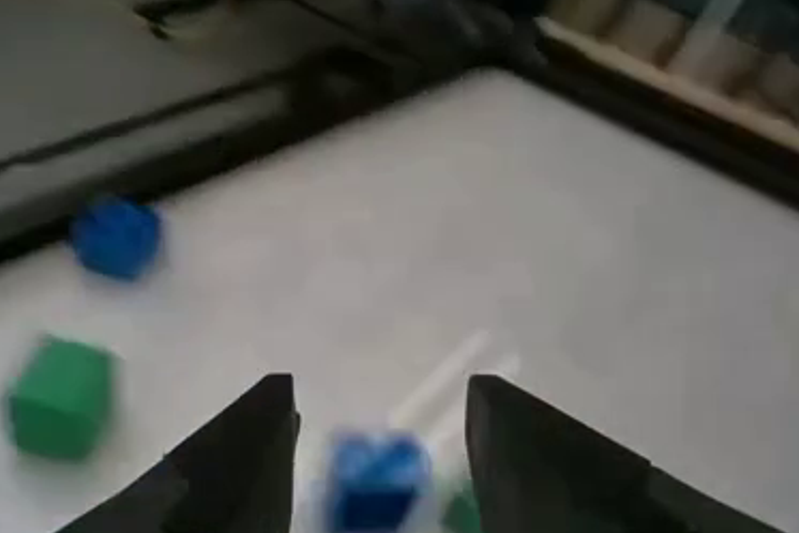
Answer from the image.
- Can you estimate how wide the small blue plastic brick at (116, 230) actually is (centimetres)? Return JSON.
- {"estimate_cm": 3.8}
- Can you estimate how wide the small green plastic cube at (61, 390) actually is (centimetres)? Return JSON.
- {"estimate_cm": 3.4}
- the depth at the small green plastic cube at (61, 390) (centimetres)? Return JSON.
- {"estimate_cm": 23.5}
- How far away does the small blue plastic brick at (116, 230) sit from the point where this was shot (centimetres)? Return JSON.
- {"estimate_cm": 31.9}
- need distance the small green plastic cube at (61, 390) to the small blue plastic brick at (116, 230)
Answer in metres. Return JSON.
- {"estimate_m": 0.104}
